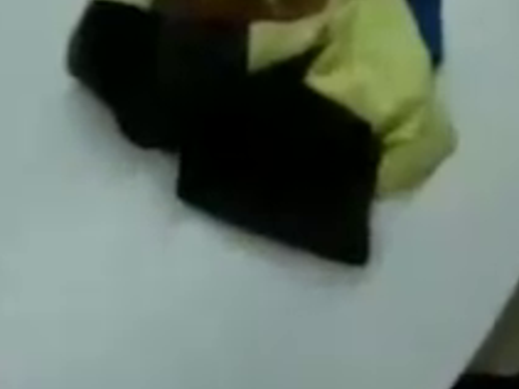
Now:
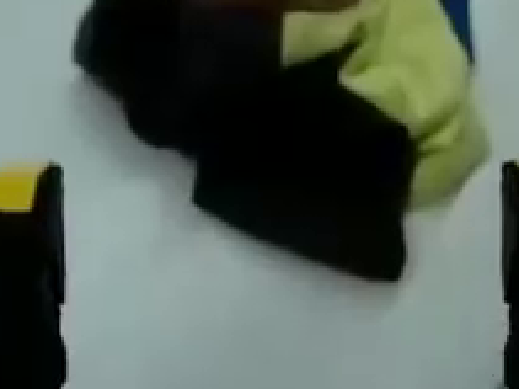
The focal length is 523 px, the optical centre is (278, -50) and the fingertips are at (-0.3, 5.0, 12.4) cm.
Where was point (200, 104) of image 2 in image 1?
[180, 109]
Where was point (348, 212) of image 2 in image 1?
[315, 203]
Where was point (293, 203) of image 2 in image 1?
[267, 195]
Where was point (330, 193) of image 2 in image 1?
[300, 185]
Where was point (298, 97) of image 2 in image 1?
[270, 98]
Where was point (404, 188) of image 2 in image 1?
[369, 179]
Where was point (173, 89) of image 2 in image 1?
[155, 96]
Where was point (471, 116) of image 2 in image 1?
[435, 111]
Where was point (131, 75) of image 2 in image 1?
[117, 84]
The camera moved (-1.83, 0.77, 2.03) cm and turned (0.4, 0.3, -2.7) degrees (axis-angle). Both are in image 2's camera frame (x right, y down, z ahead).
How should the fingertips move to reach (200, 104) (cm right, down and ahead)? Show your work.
Same point in image 1: (180, 109)
Lens distortion: too large to triangulate
Estimated depth: about 21.0 cm
Right of the camera: about -3.3 cm
Down from the camera: about 6.4 cm
From the fingertips = (right, down, depth) - fingertips = (-3.3, 6.4, 21.0) - (-0.3, 5.0, 12.4) = (-3.0, 1.4, 8.6) cm
Between the fingers? no
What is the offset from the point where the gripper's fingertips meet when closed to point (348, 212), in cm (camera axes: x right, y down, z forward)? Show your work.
Same point in image 1: (315, 203)
Lens distortion: too large to triangulate
Estimated depth: about 20.2 cm
Right of the camera: about 3.0 cm
Down from the camera: about 11.2 cm
From the fingertips = (right, down, depth) - fingertips = (3.0, 11.2, 20.2) - (-0.3, 5.0, 12.4) = (3.3, 6.2, 7.8) cm
Between the fingers? no
